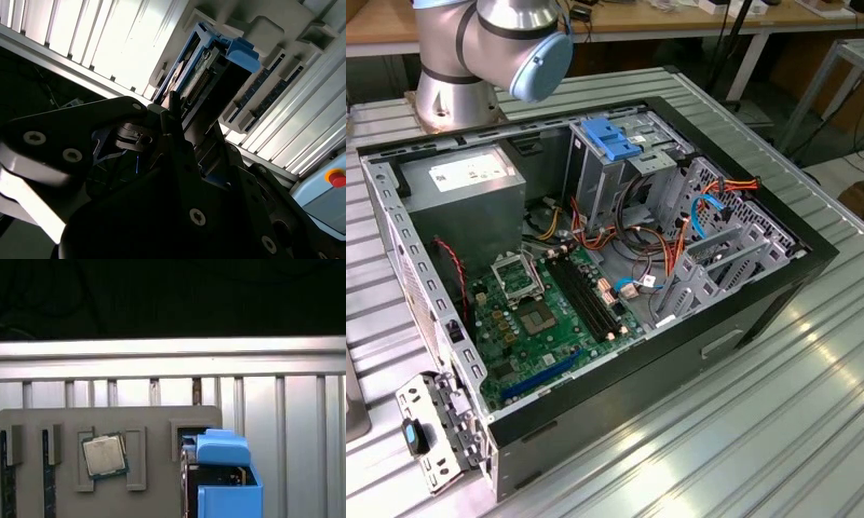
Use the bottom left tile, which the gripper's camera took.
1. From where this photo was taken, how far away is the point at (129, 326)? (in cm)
123
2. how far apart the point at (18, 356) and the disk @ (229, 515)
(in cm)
32
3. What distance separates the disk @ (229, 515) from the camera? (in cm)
11
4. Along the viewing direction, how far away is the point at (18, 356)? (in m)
0.39
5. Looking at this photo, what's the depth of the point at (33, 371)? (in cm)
39
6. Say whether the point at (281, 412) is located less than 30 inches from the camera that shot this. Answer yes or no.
Yes.
